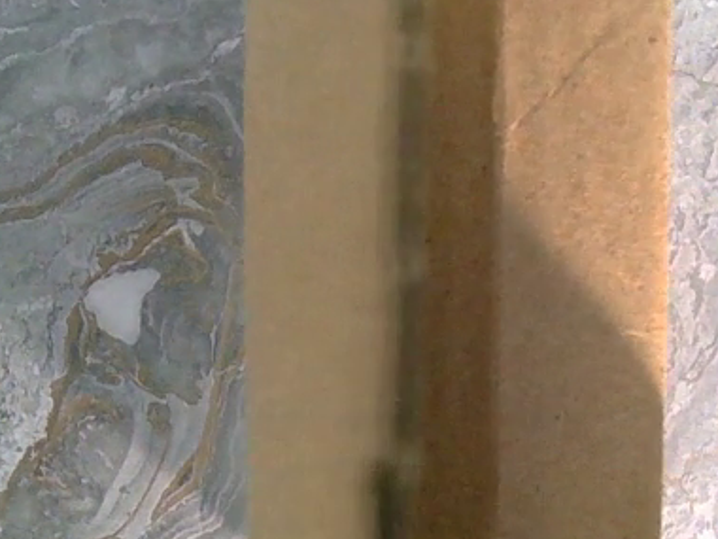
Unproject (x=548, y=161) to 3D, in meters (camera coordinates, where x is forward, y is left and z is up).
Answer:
(0.063, -0.016, 0.009)

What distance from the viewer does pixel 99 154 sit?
0.712 ft

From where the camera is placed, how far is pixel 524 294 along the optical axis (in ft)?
0.203

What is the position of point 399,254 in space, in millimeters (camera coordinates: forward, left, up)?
(62, -3, 1)

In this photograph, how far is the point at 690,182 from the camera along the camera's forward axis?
0.207 m

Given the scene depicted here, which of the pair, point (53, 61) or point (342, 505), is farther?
point (53, 61)

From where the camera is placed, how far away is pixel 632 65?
0.216ft

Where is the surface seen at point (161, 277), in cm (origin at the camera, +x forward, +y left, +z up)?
(21.3, 5.4, -0.3)

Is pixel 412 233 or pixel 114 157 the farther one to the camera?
pixel 114 157

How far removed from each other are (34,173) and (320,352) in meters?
0.178

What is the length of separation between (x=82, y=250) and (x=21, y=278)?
18mm

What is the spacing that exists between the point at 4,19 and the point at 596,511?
21.8 centimetres

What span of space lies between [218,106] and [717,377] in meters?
0.161

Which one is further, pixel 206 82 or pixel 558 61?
pixel 206 82

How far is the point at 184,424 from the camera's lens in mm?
209

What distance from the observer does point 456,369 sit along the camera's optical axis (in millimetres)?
61

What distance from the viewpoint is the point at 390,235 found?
62 millimetres

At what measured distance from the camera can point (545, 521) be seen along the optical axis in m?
0.061

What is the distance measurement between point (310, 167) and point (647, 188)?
3.0 cm

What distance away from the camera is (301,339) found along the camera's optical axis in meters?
0.066

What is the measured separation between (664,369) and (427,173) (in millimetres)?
28
